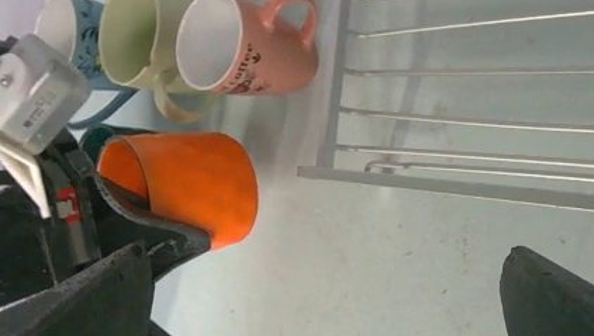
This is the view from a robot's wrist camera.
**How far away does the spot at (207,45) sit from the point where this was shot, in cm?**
Depth: 43.5 centimetres.

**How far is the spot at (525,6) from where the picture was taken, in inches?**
It's 13.9 inches away.

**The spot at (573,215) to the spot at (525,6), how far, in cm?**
Approximately 12.6 centimetres.

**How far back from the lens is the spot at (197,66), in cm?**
That's 43.3 centimetres.

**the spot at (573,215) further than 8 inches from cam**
yes

